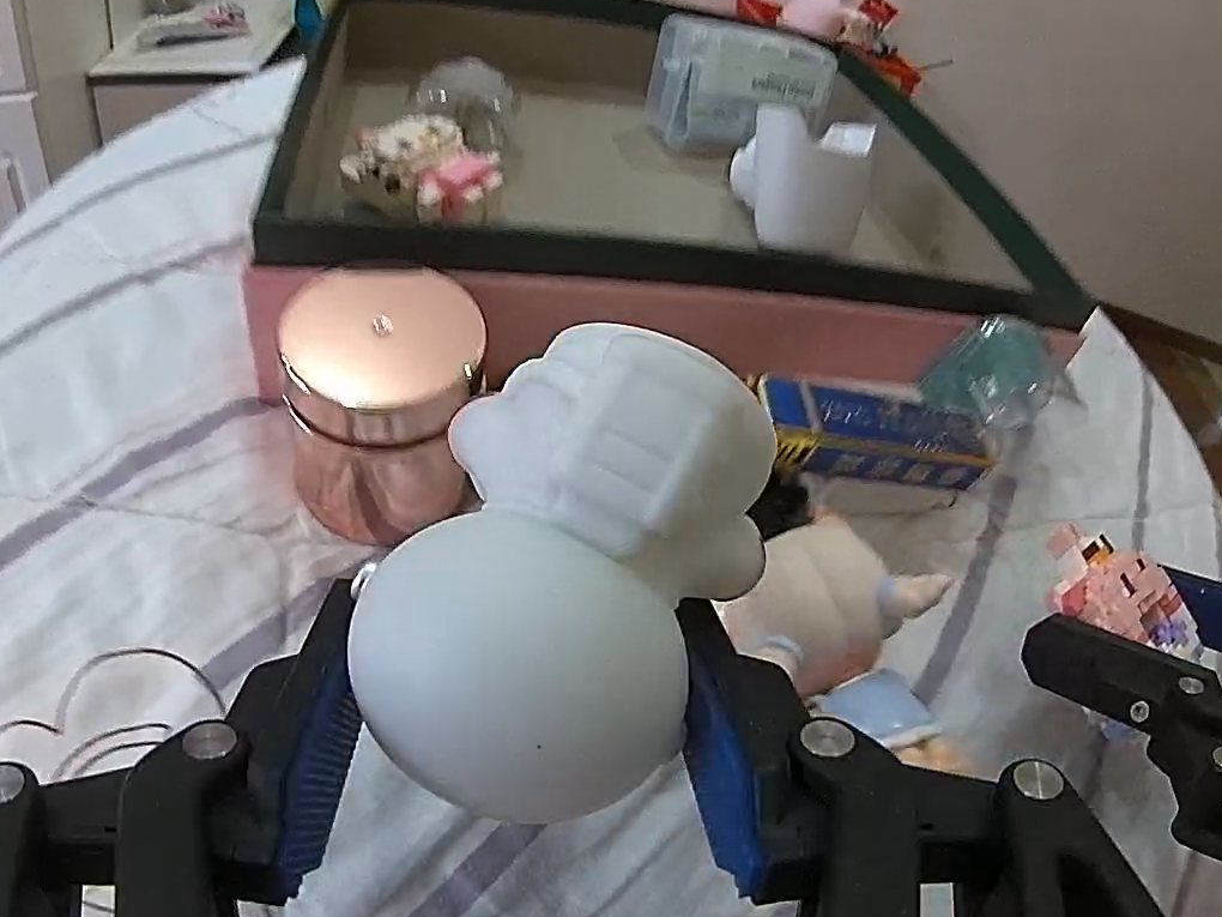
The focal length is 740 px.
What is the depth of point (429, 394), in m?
0.146
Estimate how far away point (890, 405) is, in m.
0.183
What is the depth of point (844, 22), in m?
1.101
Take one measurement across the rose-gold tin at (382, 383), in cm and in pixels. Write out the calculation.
True span ≈ 6.3 cm
Endpoints: (382, 270), (382, 543)
Span in the image = 543 - 270 = 273 px
